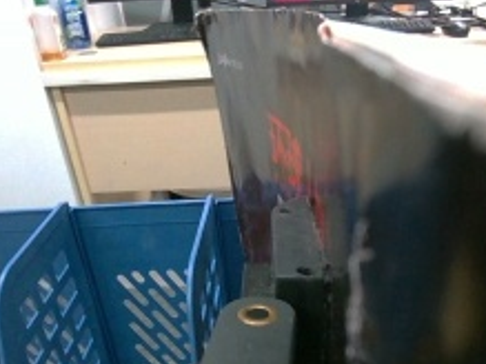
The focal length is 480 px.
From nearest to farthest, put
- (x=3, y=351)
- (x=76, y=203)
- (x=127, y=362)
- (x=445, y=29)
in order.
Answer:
(x=3, y=351), (x=127, y=362), (x=445, y=29), (x=76, y=203)

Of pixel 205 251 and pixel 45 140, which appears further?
pixel 45 140

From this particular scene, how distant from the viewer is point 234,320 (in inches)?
2.81

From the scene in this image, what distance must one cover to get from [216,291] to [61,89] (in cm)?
130.5

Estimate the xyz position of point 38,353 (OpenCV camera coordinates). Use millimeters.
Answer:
(-99, 84, 237)

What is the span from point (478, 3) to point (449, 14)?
111 mm

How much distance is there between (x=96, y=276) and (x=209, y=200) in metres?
0.095

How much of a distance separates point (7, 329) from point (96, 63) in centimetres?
128.9

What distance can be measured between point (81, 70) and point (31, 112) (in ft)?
0.644

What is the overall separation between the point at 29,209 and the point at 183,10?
5.317ft

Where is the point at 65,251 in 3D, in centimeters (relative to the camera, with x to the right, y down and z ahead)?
(-9.6, 3.9, 26.9)

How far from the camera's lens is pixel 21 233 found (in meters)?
0.290

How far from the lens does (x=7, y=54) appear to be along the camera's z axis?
1.368 metres

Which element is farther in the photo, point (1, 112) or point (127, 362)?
point (1, 112)

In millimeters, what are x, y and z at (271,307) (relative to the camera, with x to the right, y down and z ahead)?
(5, 20, 74)

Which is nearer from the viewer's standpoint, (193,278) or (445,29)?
(193,278)

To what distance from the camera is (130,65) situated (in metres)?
1.381

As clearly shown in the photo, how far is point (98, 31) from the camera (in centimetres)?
166.9

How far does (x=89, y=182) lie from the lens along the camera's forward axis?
1.560 m

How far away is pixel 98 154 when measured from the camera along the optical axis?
4.960 ft

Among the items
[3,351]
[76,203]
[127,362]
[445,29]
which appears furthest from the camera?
[76,203]

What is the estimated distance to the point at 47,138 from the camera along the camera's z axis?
1464 millimetres

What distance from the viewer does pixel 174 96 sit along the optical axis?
140.8 cm
